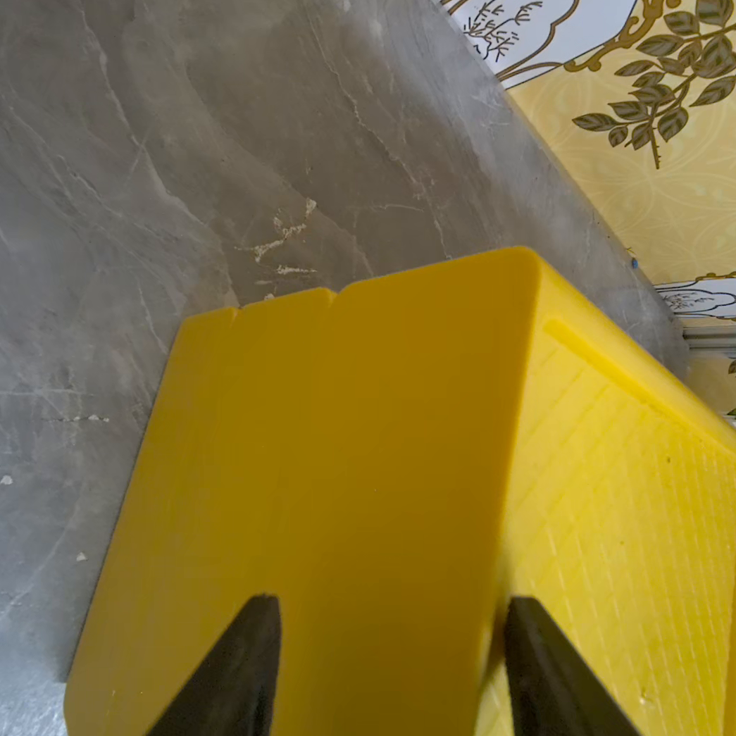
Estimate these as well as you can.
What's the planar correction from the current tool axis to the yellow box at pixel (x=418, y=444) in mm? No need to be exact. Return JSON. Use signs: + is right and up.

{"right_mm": 8, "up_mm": 28}

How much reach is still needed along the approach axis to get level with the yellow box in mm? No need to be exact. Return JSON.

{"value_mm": 19}

